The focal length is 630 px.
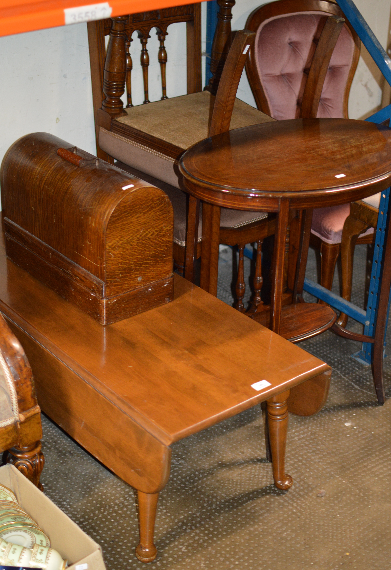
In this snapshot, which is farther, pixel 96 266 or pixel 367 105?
pixel 367 105

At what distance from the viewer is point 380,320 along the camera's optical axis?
2.12 metres

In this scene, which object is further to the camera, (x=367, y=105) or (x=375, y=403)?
(x=367, y=105)

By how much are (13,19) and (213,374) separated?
38.9 inches

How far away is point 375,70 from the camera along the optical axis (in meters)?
3.35

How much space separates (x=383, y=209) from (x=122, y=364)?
1.08m

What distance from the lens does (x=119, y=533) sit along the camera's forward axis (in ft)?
5.54

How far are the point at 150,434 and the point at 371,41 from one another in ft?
4.60

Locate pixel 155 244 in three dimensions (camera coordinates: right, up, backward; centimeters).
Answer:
(-11, 11, -169)

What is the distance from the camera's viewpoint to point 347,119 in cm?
201

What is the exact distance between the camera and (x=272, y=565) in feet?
5.26

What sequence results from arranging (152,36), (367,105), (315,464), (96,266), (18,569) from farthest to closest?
(367,105) → (152,36) → (315,464) → (96,266) → (18,569)

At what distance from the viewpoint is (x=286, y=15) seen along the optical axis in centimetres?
261

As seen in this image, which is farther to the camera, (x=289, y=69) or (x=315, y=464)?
(x=289, y=69)

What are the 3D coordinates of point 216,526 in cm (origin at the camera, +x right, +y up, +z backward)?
(6, -65, -171)

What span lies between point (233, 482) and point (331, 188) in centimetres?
91

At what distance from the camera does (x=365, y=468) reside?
76.1 inches

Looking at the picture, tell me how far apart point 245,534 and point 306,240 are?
1.04m

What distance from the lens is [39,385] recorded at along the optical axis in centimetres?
168

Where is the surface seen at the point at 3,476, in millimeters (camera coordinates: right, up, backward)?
(-449, -447, -1480)

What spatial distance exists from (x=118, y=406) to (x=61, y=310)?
0.44 meters

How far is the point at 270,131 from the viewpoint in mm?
1912

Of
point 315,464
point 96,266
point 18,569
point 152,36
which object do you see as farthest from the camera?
point 152,36
